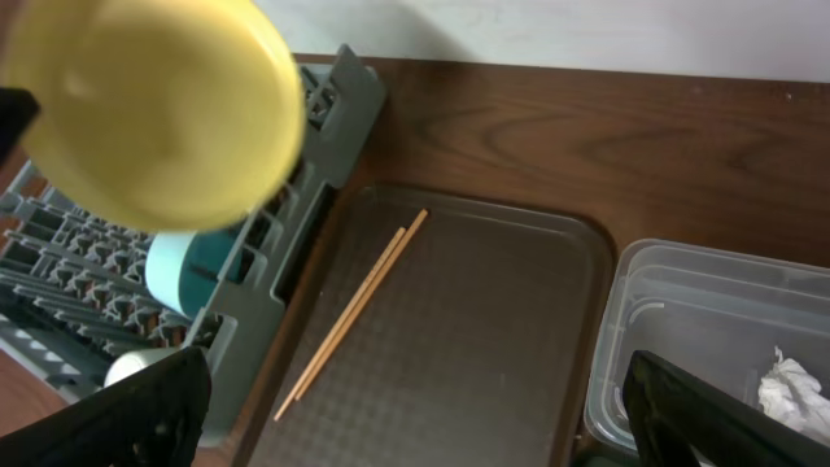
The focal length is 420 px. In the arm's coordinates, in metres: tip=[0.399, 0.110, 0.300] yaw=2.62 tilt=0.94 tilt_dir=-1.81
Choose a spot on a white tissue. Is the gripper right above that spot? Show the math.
White tissue: at (794, 402)
Going straight down, the gripper lands at: (541, 425)
Error right in the image ~ 0.170 m
Error up in the image ~ 0.013 m
Image right, in the arm's axes = (cos(yaw), sin(yaw)) = (cos(2.62), sin(2.62)) = (-0.867, 0.498)
Image up, in the arm's axes = (-sin(yaw), cos(yaw)) = (-0.498, -0.867)
Move = error right * image right + error up * image up = 0.170 * (-0.867, 0.498) + 0.013 * (-0.498, -0.867) = (-0.154, 0.073) m
New position = tip + move = (0.399, 0.110) + (-0.154, 0.073) = (0.245, 0.183) m
Length of the move = sqrt((-0.154)**2 + 0.073**2) = 0.170 m
Lined up (within 0.02 m)? 0.170 >= 0.02, so no
